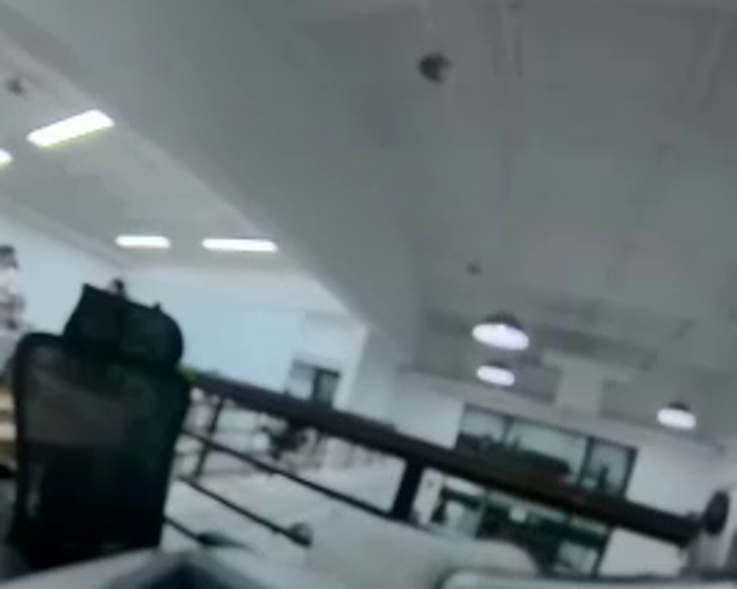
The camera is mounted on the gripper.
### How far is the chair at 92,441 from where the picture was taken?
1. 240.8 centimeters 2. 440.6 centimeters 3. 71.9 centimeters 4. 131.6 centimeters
3

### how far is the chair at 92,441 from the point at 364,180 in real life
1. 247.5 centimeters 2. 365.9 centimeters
2

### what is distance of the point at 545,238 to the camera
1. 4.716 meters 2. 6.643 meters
1

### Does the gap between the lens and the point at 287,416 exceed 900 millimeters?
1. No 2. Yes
2

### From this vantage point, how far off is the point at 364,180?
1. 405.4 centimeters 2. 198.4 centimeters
1

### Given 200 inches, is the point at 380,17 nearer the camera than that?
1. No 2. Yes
2

